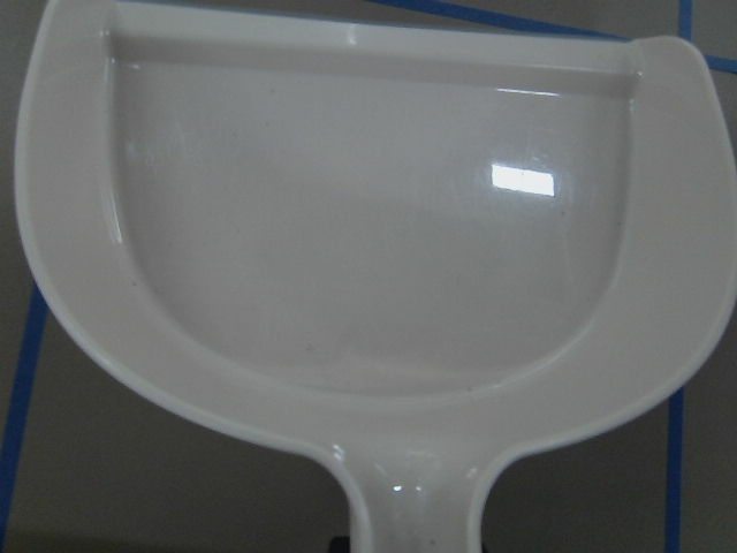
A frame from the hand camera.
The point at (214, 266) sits 20.6 centimeters from the camera.
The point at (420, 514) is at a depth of 14.5 centimeters.
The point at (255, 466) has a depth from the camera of 28.4 centimeters.
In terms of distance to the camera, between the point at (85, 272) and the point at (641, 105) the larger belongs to the point at (641, 105).
